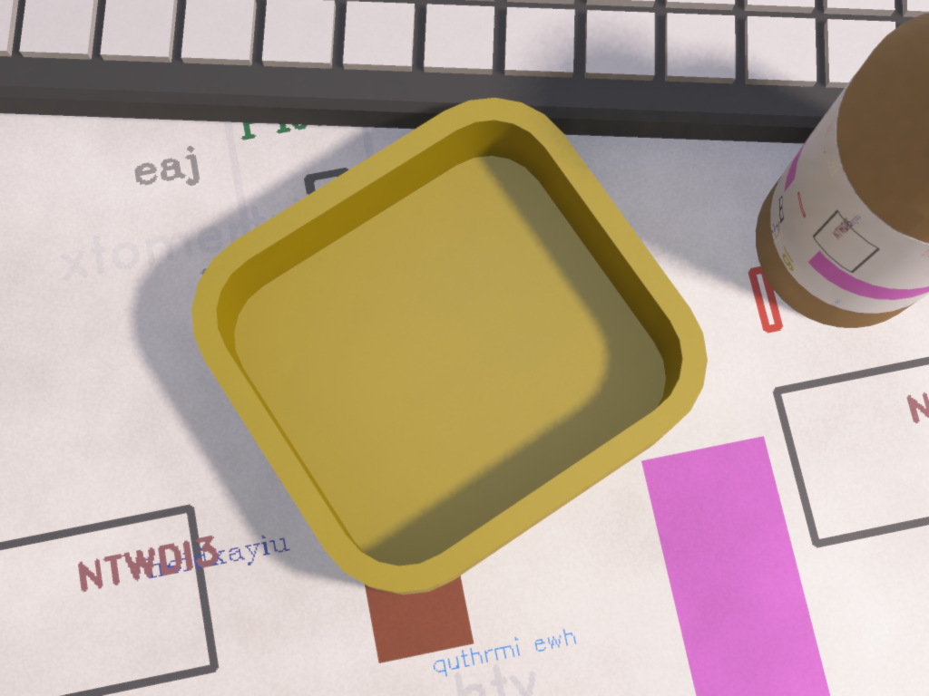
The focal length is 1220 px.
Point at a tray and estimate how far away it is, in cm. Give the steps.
Location: (448, 343)
Edges: (268, 460), (627, 222)
Apparent size = √((627 - 268)² + (460 - 222)²) = 431 px
Real size ≈ 9.4 cm
Distance from the camera = focal length · real size / apparent size = 1220 · 9.4 / 431 = 26.6 cm
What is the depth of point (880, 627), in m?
0.276
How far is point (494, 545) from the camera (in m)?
0.255
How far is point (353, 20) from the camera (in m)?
0.289
